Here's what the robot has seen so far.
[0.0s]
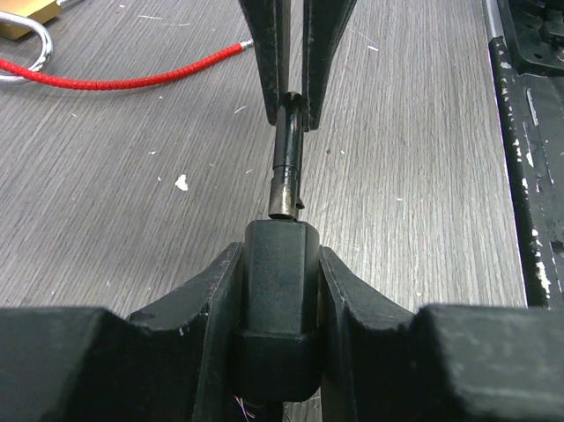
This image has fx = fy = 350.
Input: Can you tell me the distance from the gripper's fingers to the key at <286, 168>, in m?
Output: 0.044 m.
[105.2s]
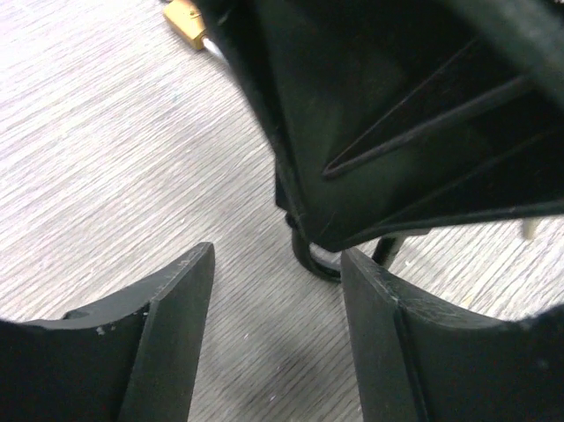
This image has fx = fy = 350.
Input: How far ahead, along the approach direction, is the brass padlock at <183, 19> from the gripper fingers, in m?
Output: 0.175 m.
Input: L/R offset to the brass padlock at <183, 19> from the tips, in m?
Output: 0.067 m to the left.
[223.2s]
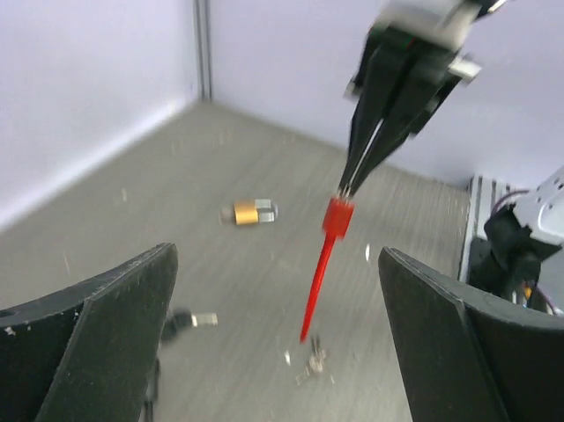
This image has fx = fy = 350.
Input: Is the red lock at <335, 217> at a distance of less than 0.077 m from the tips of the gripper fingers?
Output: No.
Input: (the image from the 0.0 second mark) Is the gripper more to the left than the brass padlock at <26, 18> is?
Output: No.
